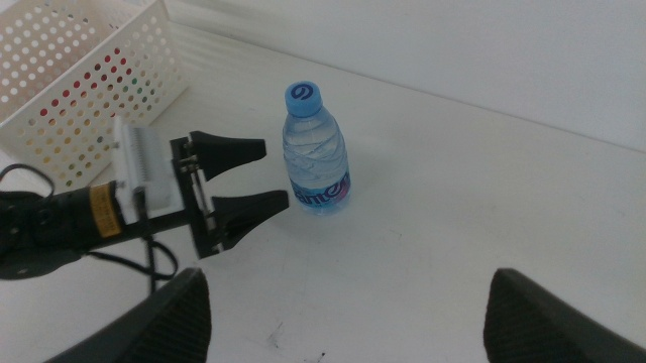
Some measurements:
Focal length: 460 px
How far is the bottle at [315, 151] from me, looking through this camera? I need it in cm. Answer: The image puts the bottle at [315, 151] at a depth of 43.3 centimeters.
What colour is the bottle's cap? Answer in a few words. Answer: Blue
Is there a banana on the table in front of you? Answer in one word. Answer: No
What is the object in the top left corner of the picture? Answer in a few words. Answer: A white basket with holes
